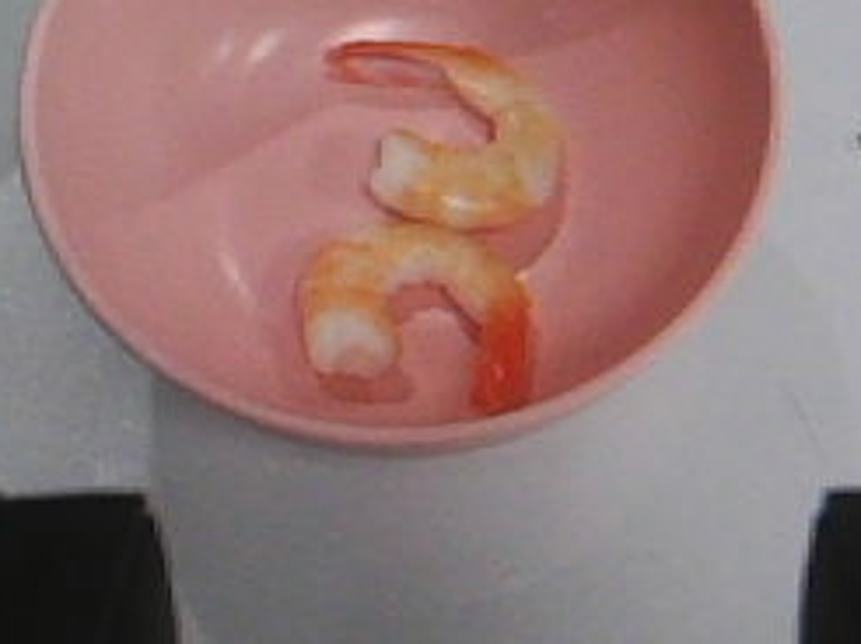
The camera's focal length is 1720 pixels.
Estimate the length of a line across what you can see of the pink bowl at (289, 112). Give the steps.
Physical size: about 13.3 cm
Endpoints: (22, 112), (775, 112)
Size in the image = 775 - 22 = 753 px
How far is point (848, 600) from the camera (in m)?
0.099
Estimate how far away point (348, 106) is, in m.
0.359
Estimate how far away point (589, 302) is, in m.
0.330
